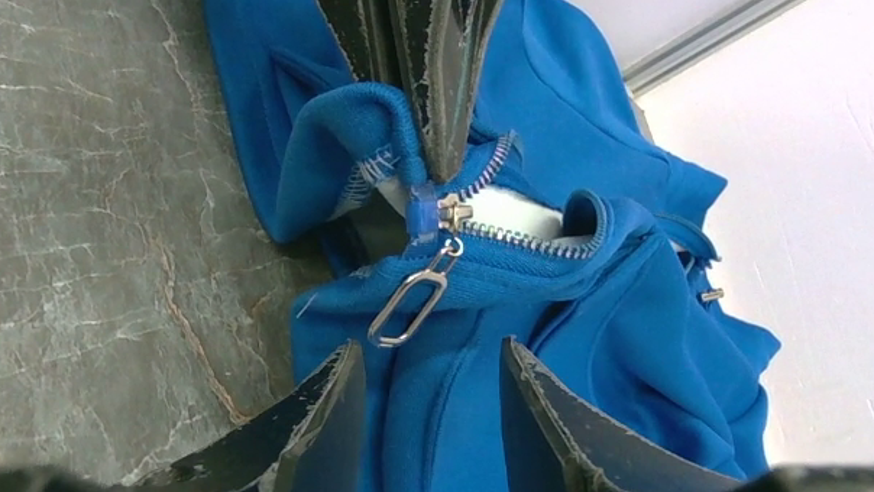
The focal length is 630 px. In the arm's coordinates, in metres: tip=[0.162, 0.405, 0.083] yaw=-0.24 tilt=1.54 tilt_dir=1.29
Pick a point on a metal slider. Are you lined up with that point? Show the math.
Metal slider: at (450, 211)
Going straight down, the gripper lands at: (248, 435)
Gap right in the image ≈ -0.011 m, ignoring height (the point only appears right of the landing spot because of the viewpoint)
Gap up in the image ≈ 0.028 m
Image right, in the arm's axes = (cos(yaw), sin(yaw)) = (cos(-0.24), sin(-0.24)) = (0.971, -0.238)
Image up, in the arm's axes = (-sin(yaw), cos(yaw)) = (0.238, 0.971)
Move = gap right × image right + gap up × image up = -0.011 × (0.971, -0.238) + 0.028 × (0.238, 0.971) = (-0.004, 0.030) m
Goal = tip + move = (0.162, 0.405) + (-0.004, 0.030) = (0.158, 0.435) m
Distance to move = √((-0.004)² + 0.030²) = 0.030 m
Lined up (within 0.02 m)? 0.030 ≥ 0.02, so no
